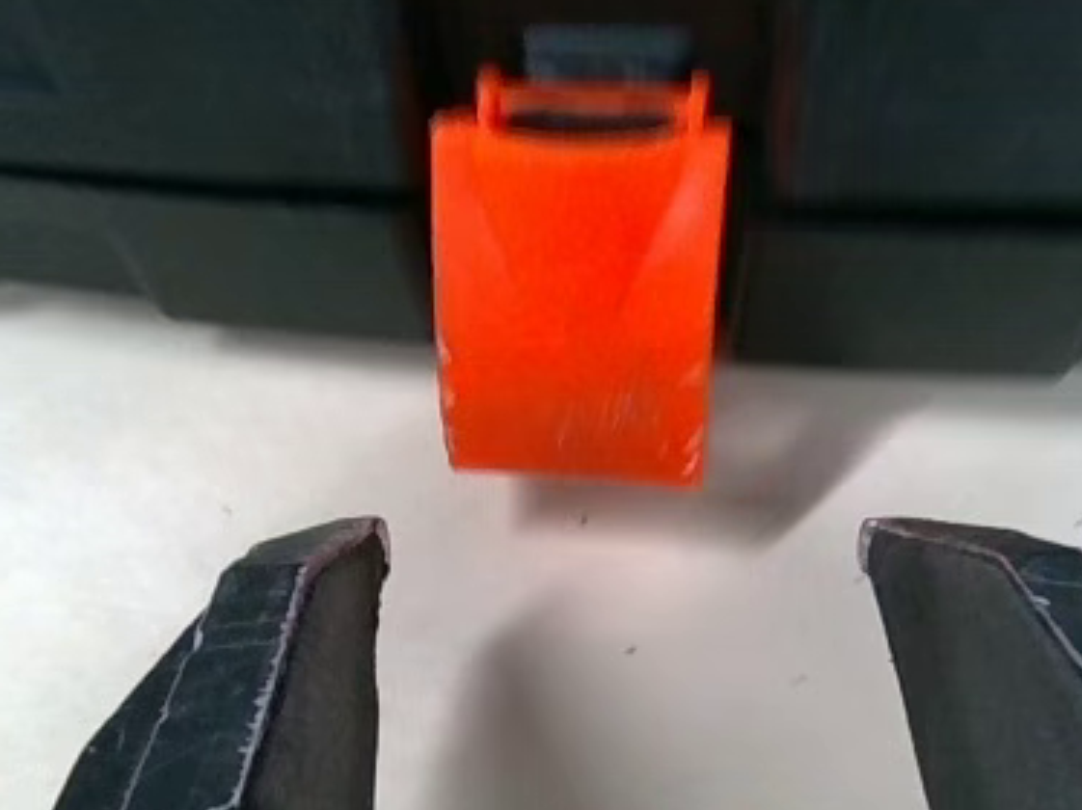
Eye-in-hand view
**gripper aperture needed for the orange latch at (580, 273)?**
roughly 2.5 cm

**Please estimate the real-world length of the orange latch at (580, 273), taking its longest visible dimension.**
roughly 3.5 cm

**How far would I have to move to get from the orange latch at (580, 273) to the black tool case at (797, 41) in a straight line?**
roughly 2.6 cm

